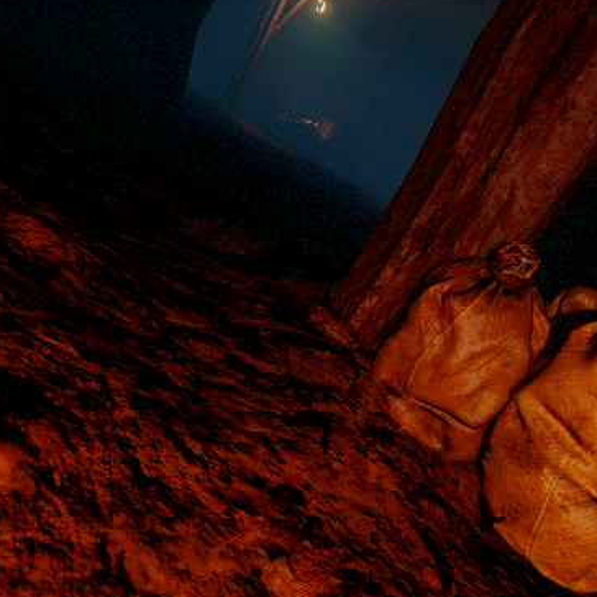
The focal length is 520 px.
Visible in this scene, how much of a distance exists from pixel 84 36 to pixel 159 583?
20.5ft

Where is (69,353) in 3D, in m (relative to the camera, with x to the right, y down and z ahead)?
(-0.45, 0.11, 1.02)

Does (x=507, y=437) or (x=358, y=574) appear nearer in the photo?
(x=358, y=574)

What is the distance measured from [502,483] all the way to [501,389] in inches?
10.0

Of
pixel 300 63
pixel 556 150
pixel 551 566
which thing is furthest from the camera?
pixel 300 63

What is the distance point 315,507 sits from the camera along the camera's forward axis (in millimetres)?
1060

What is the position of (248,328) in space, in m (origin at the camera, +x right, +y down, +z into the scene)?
(-0.16, 0.10, 1.66)

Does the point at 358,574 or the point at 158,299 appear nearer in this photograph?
the point at 358,574

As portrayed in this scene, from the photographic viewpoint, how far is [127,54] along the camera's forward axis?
605 centimetres

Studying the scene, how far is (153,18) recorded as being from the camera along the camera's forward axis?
240 inches

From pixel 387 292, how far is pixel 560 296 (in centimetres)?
60

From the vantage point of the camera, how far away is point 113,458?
0.86 meters

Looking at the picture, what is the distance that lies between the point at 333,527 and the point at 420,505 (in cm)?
30

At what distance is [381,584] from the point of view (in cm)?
97

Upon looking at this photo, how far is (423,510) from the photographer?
4.09 ft

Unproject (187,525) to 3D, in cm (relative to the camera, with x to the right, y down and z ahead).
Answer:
(-18, 38, 84)

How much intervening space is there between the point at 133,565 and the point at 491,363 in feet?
3.36

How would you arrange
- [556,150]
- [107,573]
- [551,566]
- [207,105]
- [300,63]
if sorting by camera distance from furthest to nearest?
[300,63]
[207,105]
[556,150]
[551,566]
[107,573]

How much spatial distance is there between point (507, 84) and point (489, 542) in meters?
1.32

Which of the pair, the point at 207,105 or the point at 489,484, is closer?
the point at 489,484

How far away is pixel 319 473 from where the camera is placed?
45.7 inches

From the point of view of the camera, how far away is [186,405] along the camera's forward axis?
3.60 feet

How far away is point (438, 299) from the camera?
1.47 metres
